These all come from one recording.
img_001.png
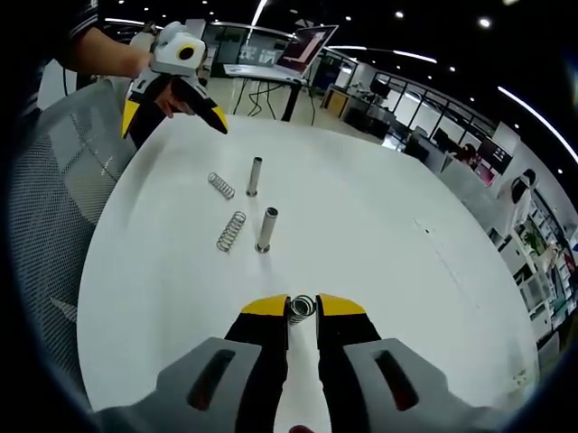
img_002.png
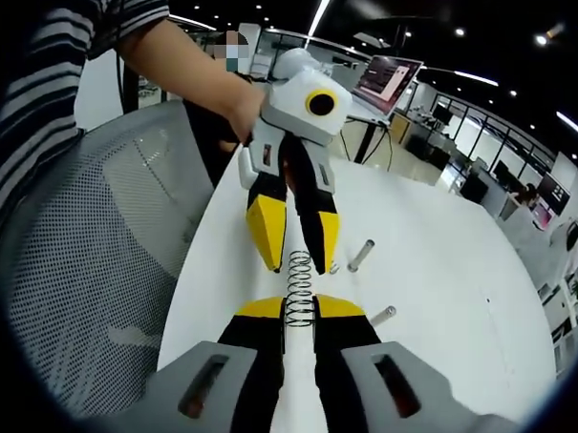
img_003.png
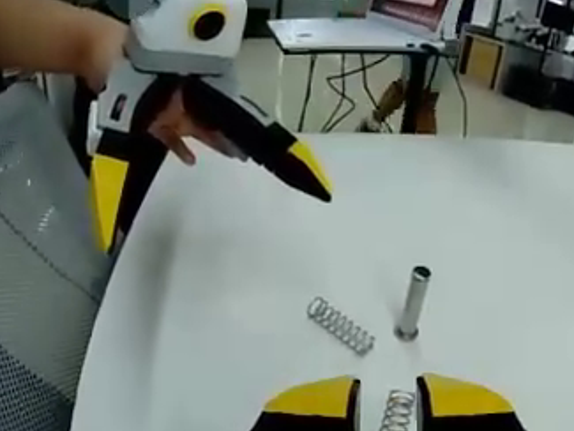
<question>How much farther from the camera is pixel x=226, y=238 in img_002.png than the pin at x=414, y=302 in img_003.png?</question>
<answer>5.5 cm.</answer>
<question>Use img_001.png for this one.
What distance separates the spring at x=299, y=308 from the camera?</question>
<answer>About 12.1 cm.</answer>
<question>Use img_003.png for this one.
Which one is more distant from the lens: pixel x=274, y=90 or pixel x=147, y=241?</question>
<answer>Pixel x=274, y=90.</answer>
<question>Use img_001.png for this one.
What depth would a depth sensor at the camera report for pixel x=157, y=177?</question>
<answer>About 23.8 cm.</answer>
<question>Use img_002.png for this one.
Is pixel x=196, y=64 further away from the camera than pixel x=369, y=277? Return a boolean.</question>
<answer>False</answer>
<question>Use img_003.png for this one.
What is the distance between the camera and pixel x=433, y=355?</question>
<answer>About 22.0 cm.</answer>
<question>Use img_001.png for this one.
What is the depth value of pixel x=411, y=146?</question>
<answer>About 368.9 cm.</answer>
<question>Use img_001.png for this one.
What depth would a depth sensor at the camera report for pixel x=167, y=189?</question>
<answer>About 22.7 cm.</answer>
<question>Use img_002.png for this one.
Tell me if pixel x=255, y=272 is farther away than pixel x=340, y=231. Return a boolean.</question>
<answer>False</answer>
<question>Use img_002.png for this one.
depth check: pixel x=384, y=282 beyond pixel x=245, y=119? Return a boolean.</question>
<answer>True</answer>
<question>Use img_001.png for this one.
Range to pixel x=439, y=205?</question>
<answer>About 52.5 cm.</answer>
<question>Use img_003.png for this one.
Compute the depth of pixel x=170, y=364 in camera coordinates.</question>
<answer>About 22.2 cm.</answer>
